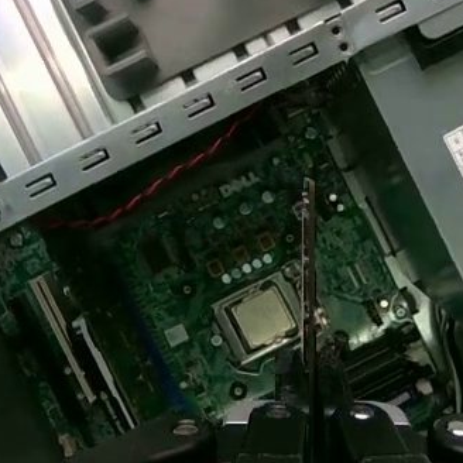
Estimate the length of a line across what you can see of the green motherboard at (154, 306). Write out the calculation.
Real size ~ 24.3 cm
Endpoints: (21, 364), (364, 215)
Size in the image = sqrt((364 - 21)**2 + (364 - 215)**2) = 374 px
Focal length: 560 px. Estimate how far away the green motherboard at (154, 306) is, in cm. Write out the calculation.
Depth = focal length * real size / size in the image = 560 * 24.3 / 374 = 36.4 cm
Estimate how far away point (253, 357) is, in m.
0.36
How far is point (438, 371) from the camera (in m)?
0.37
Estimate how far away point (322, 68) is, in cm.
21.4
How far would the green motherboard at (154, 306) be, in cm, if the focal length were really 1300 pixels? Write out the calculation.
Depth = focal length * real size / size in the image = 1300 * 24.3 / 374 = 84.5 cm
